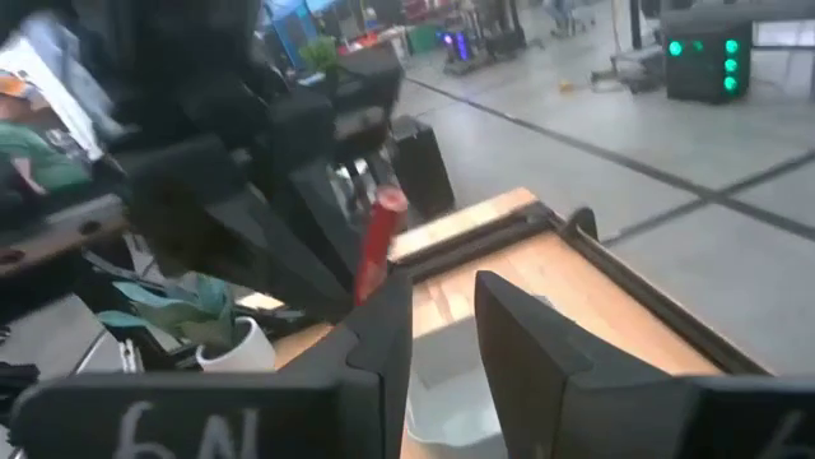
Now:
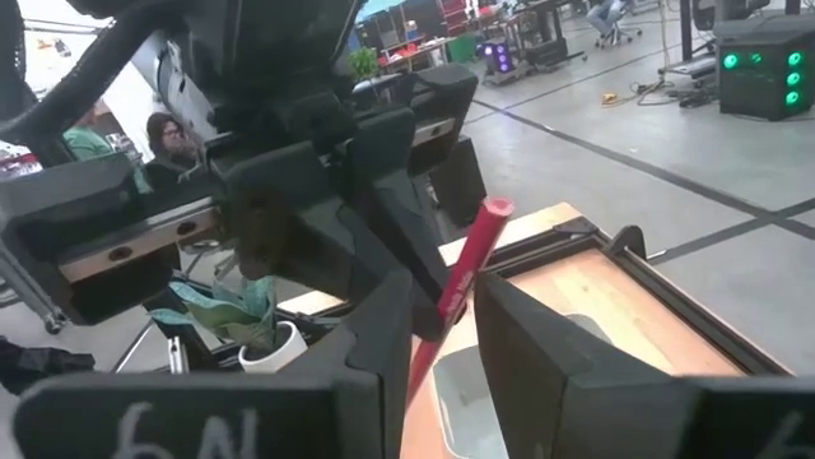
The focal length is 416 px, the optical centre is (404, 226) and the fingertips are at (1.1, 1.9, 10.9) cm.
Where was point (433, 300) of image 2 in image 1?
[348, 291]
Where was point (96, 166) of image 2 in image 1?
out of view
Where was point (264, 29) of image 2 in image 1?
[163, 16]
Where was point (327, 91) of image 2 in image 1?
[238, 82]
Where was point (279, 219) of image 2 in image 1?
[193, 216]
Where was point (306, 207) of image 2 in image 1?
[214, 202]
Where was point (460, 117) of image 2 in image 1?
[389, 107]
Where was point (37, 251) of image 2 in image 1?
out of view
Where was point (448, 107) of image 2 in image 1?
[377, 97]
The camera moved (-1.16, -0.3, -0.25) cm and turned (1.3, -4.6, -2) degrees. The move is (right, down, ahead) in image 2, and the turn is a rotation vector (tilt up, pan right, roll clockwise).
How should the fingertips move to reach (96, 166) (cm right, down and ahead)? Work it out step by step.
Match in image 1: out of view, so can't triangulate
Depth by eye ≈ 11.8 cm
Right of the camera ≈ -8.9 cm
Down from the camera ≈ -1.7 cm
From the fingertips = (right, down, depth) − fingertips = (-8.9, -1.7, 11.8) − (1.1, 1.9, 10.9) = (-10.0, -3.6, 0.9) cm
Between the fingers? no
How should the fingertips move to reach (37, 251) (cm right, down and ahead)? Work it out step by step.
Match in image 1: out of view, so can't triangulate
Depth by eye ≈ 11.0 cm
Right of the camera = (x − centre x) × depth / focal length = (37 − 404) × 11.0 / 416 = -9.7 cm
Down from the camera = (y − centre y) × depth / focal length = (251 − 226) × 11.0 / 416 = 0.7 cm
From the fingertips = (right, down, depth) − fingertips = (-9.7, 0.7, 11.0) − (1.1, 1.9, 10.9) = (-10.8, -1.2, 0.1) cm
Between the fingers? no
